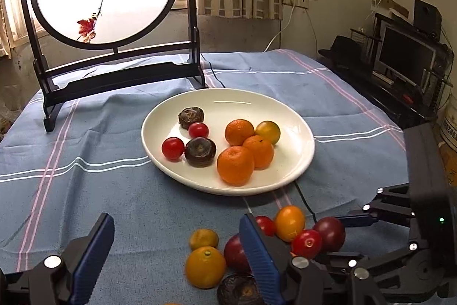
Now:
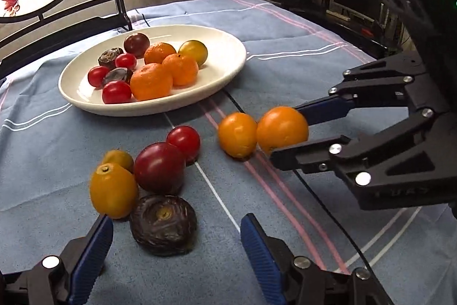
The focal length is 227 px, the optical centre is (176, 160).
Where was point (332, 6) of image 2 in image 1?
[377, 64]
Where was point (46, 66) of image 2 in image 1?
[116, 102]
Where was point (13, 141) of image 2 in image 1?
[87, 183]
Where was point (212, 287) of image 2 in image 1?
out of view
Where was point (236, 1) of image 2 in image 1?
[296, 61]
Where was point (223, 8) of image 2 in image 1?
[285, 69]
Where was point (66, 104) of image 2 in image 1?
[143, 157]
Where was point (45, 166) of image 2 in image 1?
[127, 223]
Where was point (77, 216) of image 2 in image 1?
[164, 279]
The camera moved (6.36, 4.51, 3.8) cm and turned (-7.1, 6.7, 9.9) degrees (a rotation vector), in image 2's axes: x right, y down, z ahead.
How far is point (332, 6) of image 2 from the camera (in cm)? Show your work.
Same point in image 1: (377, 64)
Lens distortion: too large to triangulate
Depth ≈ 98.3 cm
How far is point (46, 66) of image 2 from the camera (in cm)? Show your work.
Same point in image 1: (116, 102)
Lens distortion: too large to triangulate
Depth ≈ 38.5 cm
